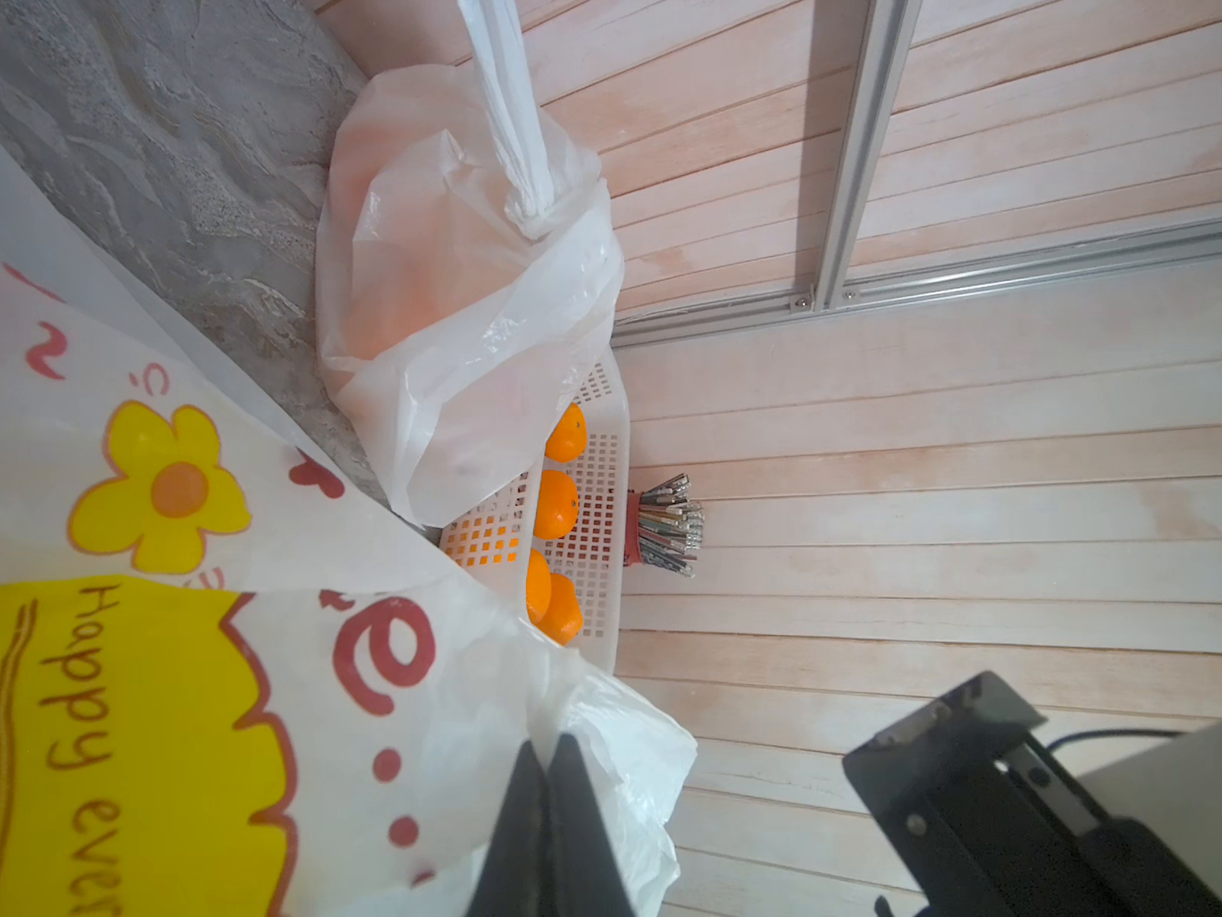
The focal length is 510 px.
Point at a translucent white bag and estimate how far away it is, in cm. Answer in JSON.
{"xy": [470, 262], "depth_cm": 28.5}
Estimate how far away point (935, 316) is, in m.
0.70
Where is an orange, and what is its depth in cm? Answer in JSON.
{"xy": [556, 517], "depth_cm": 57.6}
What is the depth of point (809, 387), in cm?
73.9
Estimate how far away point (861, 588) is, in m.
0.69
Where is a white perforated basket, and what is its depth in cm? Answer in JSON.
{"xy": [489, 539], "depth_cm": 39.6}
